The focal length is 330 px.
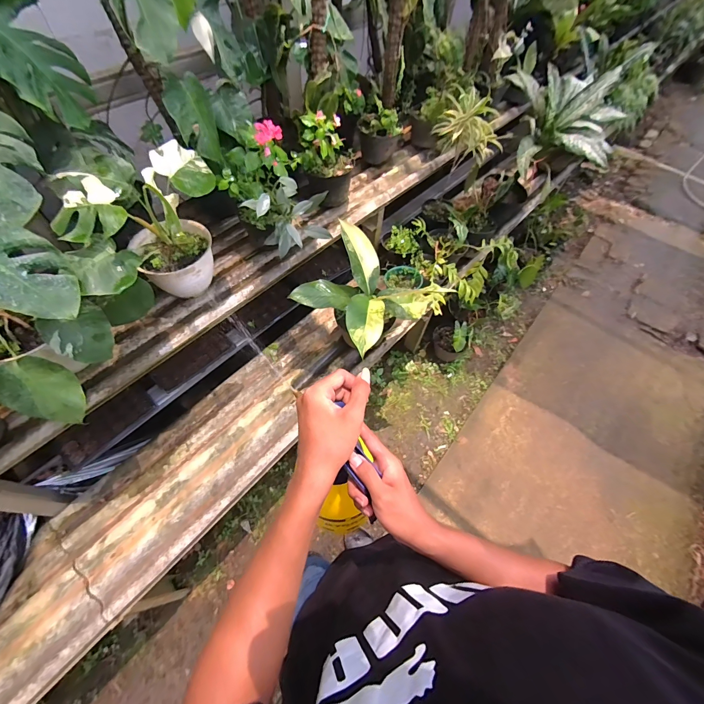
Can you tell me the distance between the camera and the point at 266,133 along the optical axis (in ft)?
2.76

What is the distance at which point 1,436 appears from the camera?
72.9 centimetres

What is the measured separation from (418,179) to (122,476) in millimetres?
1559

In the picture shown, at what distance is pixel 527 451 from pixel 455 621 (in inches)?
59.49

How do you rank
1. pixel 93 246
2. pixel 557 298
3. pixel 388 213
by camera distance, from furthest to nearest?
pixel 557 298, pixel 388 213, pixel 93 246

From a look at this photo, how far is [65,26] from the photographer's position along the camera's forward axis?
106.0 cm

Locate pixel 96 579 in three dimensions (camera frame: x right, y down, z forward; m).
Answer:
(-0.676, 0.602, 0.864)

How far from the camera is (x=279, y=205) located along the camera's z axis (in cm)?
93.6

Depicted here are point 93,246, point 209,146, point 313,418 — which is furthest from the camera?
point 209,146

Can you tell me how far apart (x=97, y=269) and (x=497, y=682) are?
850 mm

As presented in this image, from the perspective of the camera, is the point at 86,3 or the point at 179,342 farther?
the point at 86,3

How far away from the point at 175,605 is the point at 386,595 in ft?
4.07

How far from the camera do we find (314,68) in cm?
97.1

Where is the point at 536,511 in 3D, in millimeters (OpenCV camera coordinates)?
(791, 682, 1398)

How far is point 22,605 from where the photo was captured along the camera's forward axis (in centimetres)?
82.3

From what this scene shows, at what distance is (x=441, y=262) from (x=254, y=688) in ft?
4.48

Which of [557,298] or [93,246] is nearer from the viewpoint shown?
[93,246]

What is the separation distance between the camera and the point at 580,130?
140.5 cm

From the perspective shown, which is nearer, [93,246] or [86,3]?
[93,246]

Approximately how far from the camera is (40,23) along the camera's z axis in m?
1.01

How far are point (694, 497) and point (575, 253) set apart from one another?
1629 millimetres

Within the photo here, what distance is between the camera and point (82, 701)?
104.4 cm

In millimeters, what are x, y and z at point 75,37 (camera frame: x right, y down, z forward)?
(-924, -1051, 1091)
